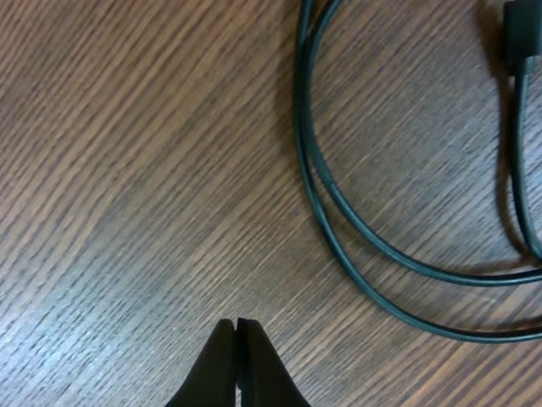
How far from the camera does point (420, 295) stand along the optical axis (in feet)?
0.416

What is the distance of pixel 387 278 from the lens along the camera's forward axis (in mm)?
126

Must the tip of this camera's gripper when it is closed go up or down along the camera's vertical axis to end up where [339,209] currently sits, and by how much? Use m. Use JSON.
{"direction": "up", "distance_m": 0.033}

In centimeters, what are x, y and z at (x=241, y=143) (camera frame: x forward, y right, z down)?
(11.8, -1.0, -2.0)

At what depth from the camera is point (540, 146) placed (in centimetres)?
12.2

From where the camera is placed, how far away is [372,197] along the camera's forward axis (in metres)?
0.122

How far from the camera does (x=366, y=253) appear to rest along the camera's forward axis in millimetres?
124

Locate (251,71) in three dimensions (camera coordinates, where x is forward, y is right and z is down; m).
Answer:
(0.116, -0.007, -0.042)

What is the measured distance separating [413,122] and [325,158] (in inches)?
1.18

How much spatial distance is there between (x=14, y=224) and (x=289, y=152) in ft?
0.319

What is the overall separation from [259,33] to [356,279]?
0.085 metres

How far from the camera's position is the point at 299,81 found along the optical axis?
0.115 metres

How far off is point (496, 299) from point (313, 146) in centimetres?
8.0

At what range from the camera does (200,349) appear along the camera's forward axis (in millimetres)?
126

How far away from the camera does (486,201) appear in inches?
4.89

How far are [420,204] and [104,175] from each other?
10.5 centimetres

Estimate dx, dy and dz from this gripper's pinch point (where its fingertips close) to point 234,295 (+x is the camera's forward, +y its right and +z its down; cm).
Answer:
(3.0, -0.4, -0.3)

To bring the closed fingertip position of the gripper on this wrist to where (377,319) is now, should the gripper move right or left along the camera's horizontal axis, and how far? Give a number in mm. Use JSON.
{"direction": "right", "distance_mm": 44}

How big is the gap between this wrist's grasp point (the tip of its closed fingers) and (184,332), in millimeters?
39

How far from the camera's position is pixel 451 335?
0.126 meters

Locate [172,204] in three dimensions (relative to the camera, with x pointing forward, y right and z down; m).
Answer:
(0.120, -0.033, 0.000)

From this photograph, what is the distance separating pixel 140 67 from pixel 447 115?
9.9 centimetres
